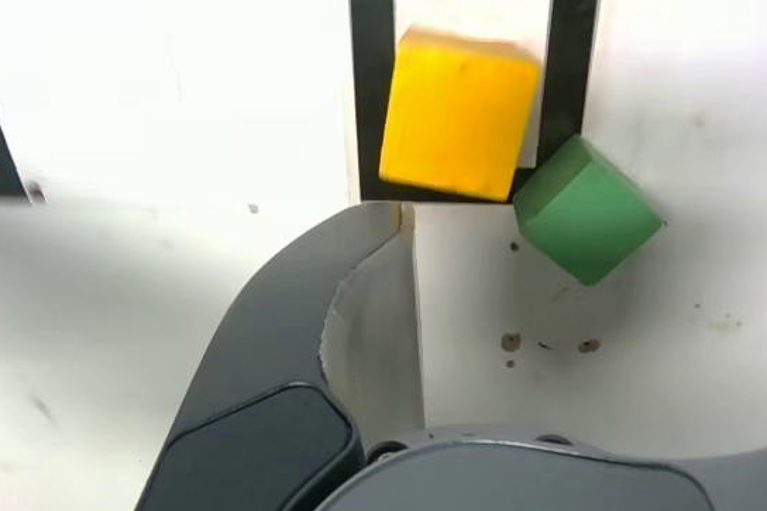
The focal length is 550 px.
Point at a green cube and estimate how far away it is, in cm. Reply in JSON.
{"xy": [584, 210], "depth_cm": 20.8}
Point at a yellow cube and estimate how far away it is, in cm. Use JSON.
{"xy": [458, 113], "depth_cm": 15.6}
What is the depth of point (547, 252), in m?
0.22
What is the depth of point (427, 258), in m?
0.27
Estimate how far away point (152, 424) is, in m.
0.34
